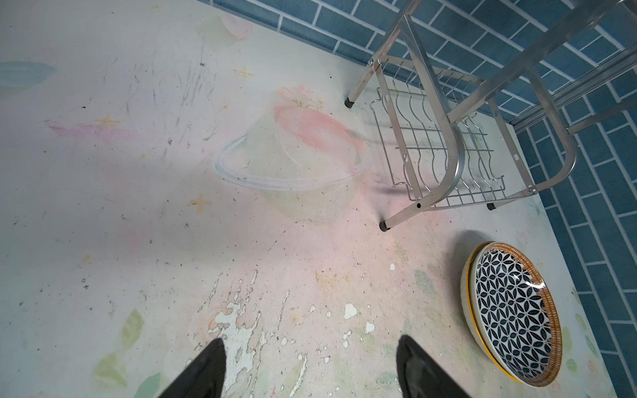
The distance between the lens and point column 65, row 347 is 19.0 cm.
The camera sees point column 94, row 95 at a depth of 25.8 cm.
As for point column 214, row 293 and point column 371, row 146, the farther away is point column 371, row 146.
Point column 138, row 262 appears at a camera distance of 22.7 cm.
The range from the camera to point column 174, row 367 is 21.3 cm.
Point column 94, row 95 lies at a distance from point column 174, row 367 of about 29.6 cm.
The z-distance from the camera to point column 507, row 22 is 44.4 cm.
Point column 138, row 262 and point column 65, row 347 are 7.9 cm apart.
